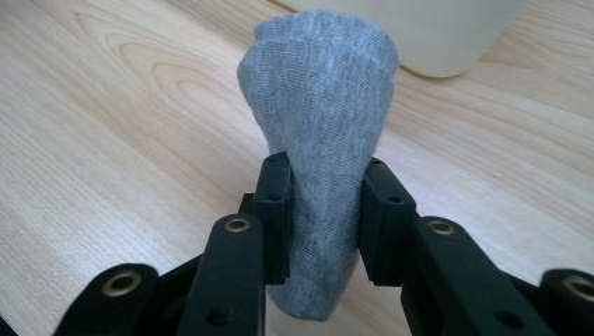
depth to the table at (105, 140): 6.6 in
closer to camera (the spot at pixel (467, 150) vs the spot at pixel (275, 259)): The spot at pixel (275, 259)
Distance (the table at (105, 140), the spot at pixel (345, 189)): 5.7 in
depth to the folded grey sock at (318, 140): 3.3 in
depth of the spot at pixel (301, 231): 3.4 in
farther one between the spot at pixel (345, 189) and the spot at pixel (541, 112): The spot at pixel (541, 112)
